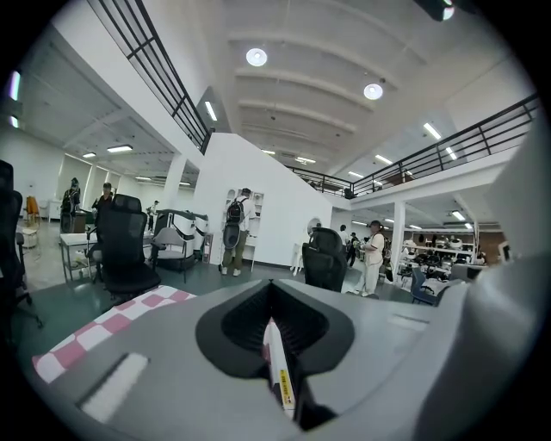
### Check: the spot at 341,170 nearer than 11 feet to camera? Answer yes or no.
no

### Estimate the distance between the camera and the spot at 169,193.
8 feet

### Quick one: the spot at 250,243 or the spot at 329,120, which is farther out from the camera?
the spot at 329,120

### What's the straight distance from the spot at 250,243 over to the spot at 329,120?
20 feet

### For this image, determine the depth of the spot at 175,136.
7 feet

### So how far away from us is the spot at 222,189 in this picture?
11 feet

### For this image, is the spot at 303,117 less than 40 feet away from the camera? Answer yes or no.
yes

